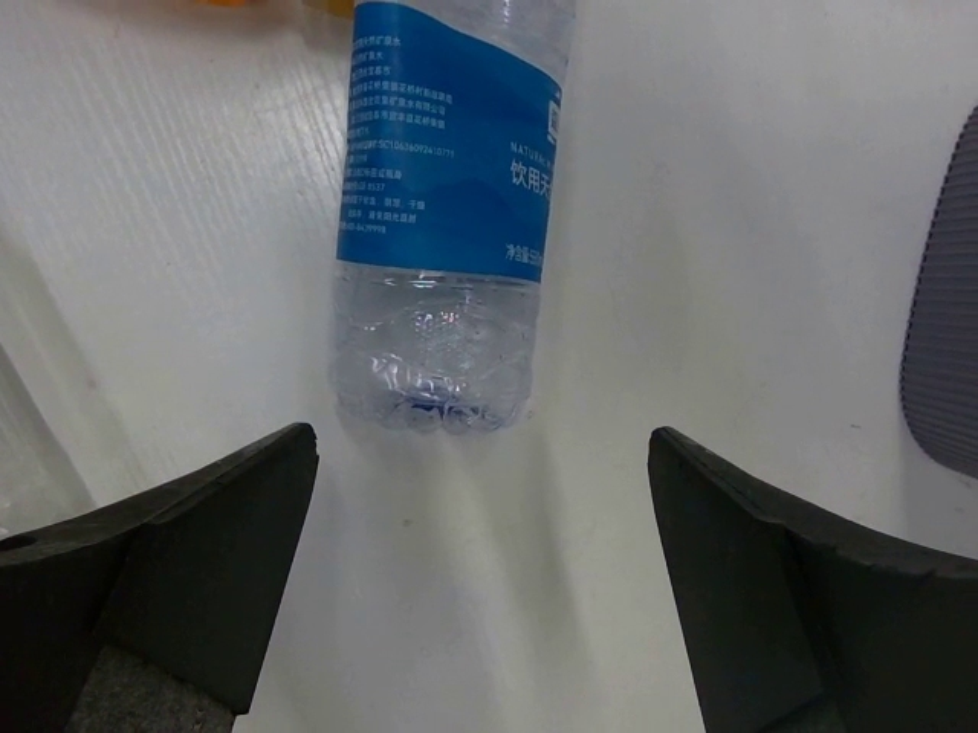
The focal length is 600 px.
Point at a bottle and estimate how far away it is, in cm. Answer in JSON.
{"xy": [456, 80], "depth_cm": 15.3}
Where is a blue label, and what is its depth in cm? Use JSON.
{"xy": [453, 118], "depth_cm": 15.3}
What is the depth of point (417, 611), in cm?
23.1
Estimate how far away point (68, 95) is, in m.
0.179
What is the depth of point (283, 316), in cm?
20.3
